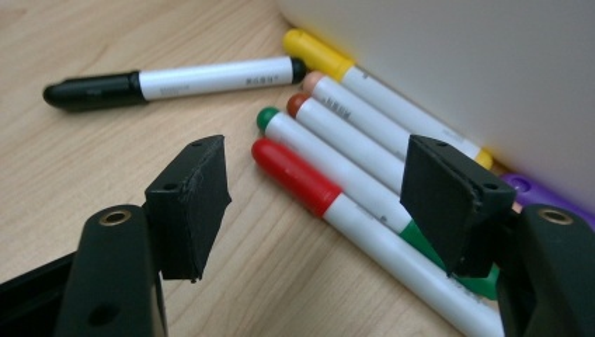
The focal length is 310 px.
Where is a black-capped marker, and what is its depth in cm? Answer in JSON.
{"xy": [104, 91], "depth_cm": 15.1}
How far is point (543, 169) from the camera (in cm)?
13.7
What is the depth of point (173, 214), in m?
0.07
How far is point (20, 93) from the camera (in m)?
0.16
